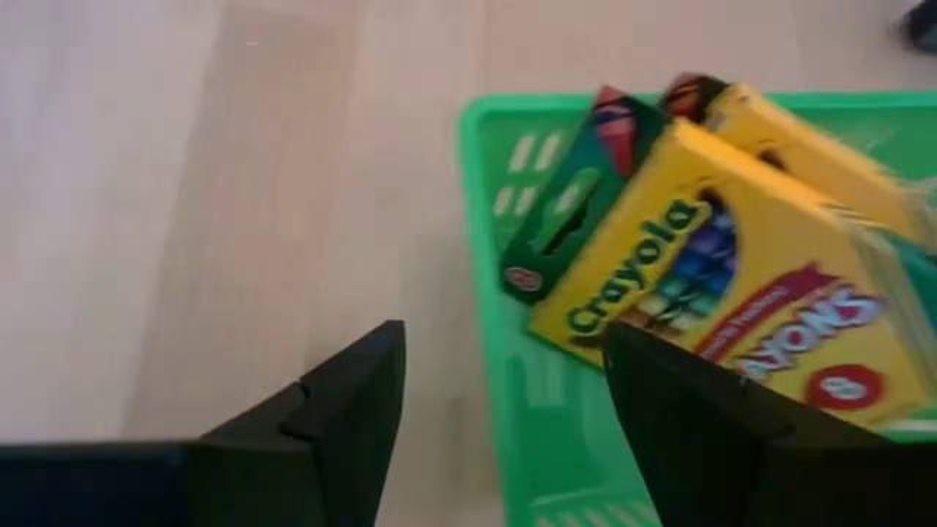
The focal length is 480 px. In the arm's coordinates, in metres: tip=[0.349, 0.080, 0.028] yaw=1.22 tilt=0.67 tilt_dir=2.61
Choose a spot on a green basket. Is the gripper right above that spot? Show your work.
Green basket: at (571, 476)
Going straight down, the gripper lands at: (480, 360)
Gap right in the picture ≈ 0.028 m
Gap up in the picture ≈ -0.035 m
Picture right, in the arm's axes = (cos(yaw), sin(yaw)) = (cos(1.22), sin(1.22)) = (0.344, 0.939)
Picture up, in the arm's axes = (-sin(yaw), cos(yaw)) = (-0.939, 0.344)
Move = gap right × picture right + gap up × picture up = 0.028 × (0.344, 0.939) + (-0.035) × (-0.939, 0.344) = (0.042, 0.014) m
Target = tip + move = (0.349, 0.080) + (0.042, 0.014) = (0.391, 0.094) m
Distance to move = √(0.042² + 0.014²) = 0.044 m
Lined up (within 0.02 m)? 0.044 ≥ 0.02, so no
